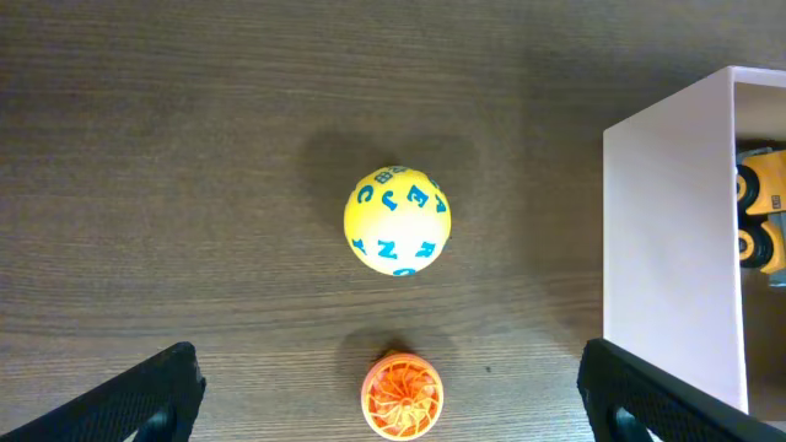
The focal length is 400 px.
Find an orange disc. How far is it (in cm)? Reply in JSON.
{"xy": [402, 394], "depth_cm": 24.5}
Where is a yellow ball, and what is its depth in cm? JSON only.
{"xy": [397, 213], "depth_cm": 22.0}
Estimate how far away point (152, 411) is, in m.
0.077
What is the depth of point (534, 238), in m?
0.296
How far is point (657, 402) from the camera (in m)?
0.068
